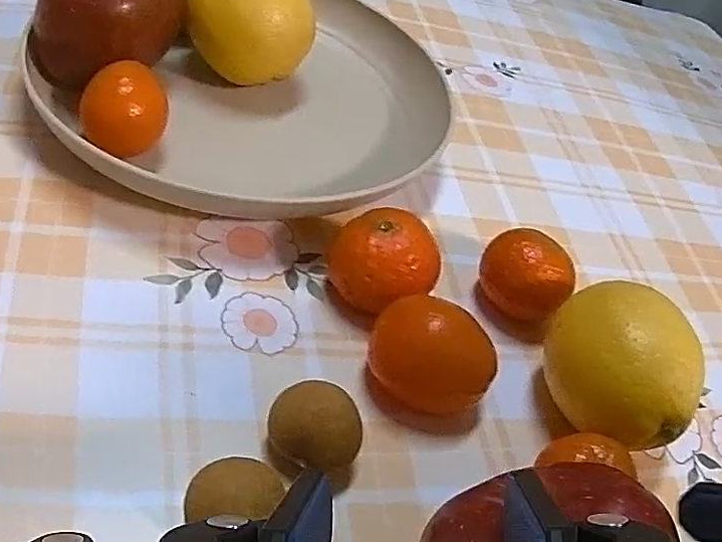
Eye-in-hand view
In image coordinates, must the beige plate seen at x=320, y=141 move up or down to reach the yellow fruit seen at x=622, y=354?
down

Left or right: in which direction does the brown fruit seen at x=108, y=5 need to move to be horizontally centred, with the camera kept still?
right

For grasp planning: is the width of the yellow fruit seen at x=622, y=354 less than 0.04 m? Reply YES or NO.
NO

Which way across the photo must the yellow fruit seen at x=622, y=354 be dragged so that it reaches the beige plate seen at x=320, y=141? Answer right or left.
left

